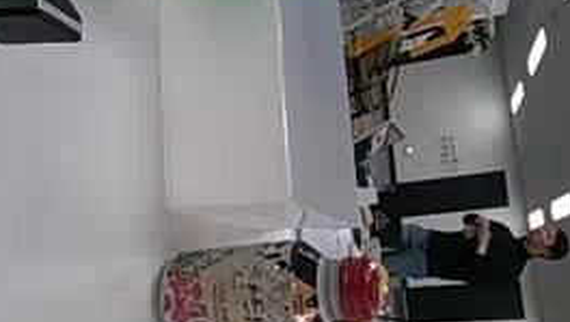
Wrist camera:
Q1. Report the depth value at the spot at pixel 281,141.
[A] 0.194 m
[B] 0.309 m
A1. [B] 0.309 m

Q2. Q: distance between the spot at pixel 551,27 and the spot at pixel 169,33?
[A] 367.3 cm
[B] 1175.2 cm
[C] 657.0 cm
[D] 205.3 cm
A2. [C] 657.0 cm

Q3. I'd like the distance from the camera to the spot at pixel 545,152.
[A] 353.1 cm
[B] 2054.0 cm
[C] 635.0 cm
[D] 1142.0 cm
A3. [C] 635.0 cm

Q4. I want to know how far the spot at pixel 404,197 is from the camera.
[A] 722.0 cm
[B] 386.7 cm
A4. [A] 722.0 cm

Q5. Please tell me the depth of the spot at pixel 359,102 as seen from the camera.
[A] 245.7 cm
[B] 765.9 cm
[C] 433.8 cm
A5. [C] 433.8 cm

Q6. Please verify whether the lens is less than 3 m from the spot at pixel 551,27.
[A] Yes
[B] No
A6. [B] No

